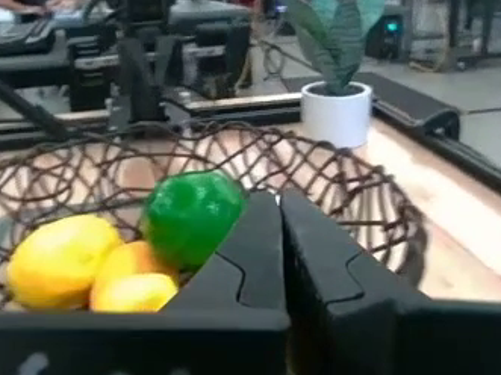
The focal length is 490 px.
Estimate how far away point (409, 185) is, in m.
0.532
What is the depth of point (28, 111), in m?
0.764
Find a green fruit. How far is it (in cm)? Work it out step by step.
Pixel: (196, 201)
Opposite edges: (160, 256), (216, 173)
Span in pixels = sqrt((216 - 160)^2 + (256 - 173)^2) = 100 px
Real span: about 6.3 cm
Depth = focal length * real span / span in pixels = 490 * 6.3 / 100 = 30.9 cm
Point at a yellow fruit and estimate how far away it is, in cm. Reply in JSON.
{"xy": [58, 256], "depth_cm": 33.7}
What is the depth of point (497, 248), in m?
0.414
